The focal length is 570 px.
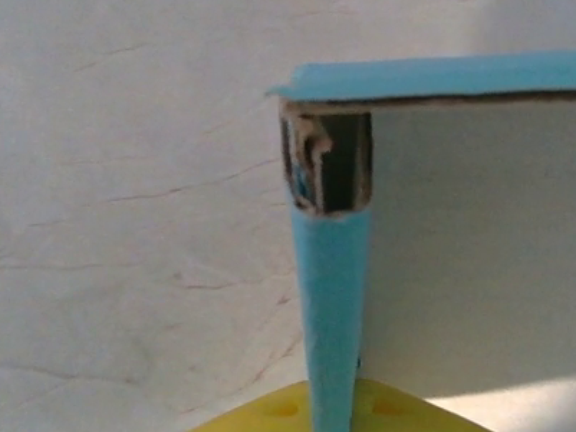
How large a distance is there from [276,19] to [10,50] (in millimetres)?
61

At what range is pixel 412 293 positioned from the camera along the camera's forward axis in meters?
0.136

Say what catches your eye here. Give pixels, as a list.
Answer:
- thin upright blue side wall (335,315)
- long blue-edged wall (553,76)

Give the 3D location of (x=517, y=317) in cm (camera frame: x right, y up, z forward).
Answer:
(5.7, -2.5, 13.5)

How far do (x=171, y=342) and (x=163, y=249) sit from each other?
0.85 inches

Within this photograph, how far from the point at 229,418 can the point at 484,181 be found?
0.088 m

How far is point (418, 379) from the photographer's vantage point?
13.6cm

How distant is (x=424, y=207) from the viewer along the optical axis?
5.33 inches

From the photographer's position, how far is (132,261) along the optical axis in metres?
0.132

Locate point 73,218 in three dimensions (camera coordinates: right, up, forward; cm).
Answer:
(-4.8, -0.1, 13.2)

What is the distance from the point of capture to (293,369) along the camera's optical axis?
133 millimetres

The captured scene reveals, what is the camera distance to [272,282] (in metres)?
0.133

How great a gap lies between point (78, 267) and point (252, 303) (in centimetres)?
4.0

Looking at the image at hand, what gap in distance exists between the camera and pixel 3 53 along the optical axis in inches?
5.18

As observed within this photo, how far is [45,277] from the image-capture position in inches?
5.19
